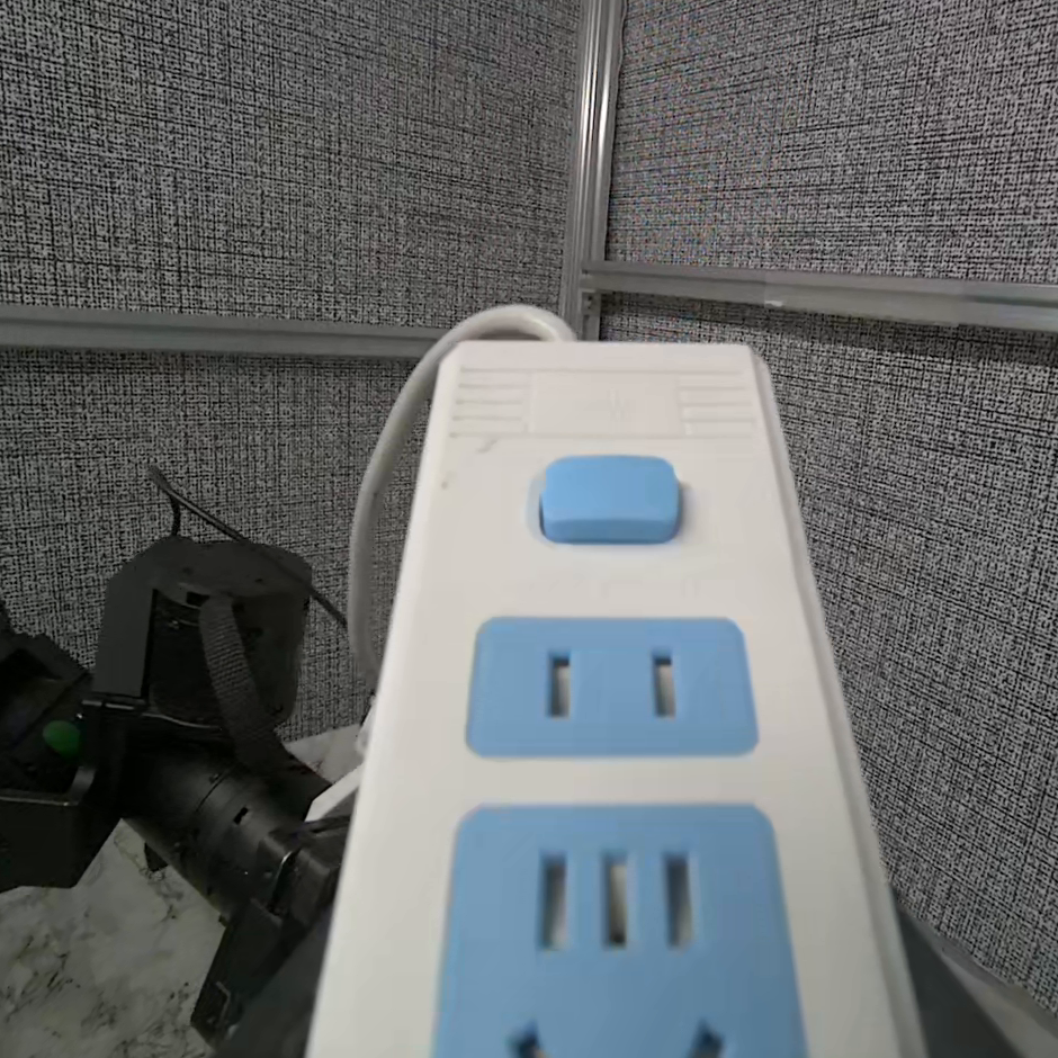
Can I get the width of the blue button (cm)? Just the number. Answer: 1.3
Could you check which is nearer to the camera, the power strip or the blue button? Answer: power strip
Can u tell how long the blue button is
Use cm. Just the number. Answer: 2.0
